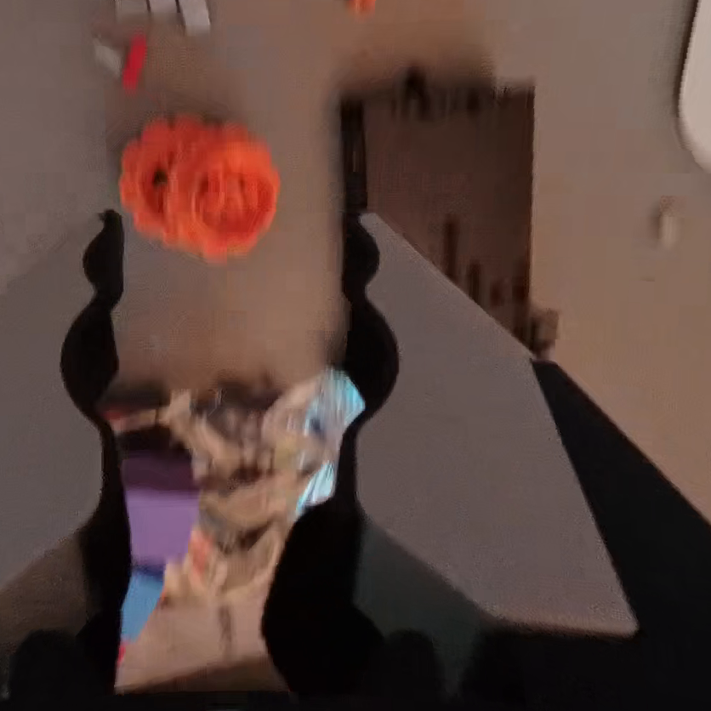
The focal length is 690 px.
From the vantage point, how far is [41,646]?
0.058m

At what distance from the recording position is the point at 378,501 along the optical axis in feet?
0.253

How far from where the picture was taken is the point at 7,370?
0.083 meters

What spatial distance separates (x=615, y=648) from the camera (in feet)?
0.227

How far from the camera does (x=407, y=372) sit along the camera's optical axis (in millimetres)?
94

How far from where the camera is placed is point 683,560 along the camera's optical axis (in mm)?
77

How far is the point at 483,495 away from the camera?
0.079 meters

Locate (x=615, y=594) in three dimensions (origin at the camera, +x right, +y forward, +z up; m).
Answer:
(0.023, 0.073, -0.022)

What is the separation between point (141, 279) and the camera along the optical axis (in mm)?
227

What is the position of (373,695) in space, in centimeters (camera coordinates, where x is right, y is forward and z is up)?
(0.0, 6.2, -2.8)

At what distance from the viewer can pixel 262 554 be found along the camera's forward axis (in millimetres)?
265
